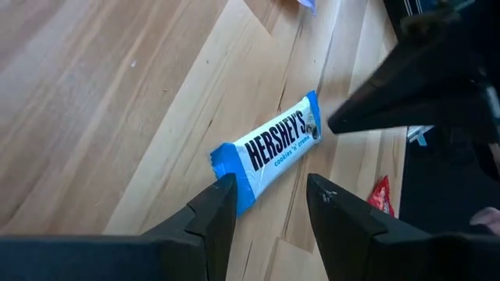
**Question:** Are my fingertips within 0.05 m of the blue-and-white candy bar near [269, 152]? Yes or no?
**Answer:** yes

